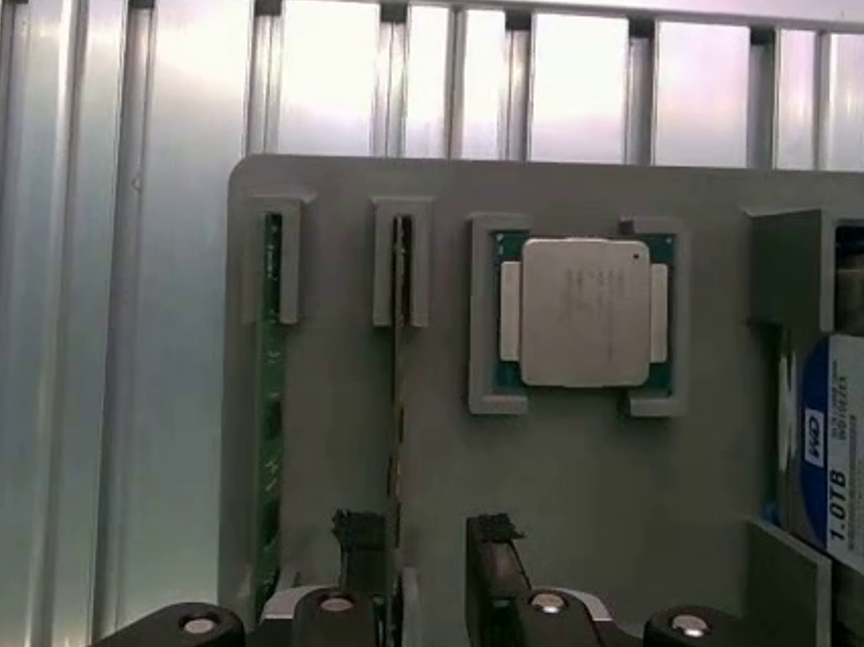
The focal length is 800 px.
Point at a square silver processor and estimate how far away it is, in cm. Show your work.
Pixel: (585, 286)
Edge pixels: (585, 240), (585, 388)
Apparent span = 388 - 240 = 148 px
Real span ≈ 4.2 cm
Depth = focal length * real span / apparent span = 800 * 4.2 / 148 = 22.7 cm
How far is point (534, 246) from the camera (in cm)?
23.0
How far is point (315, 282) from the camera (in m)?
0.241
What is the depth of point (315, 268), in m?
0.241
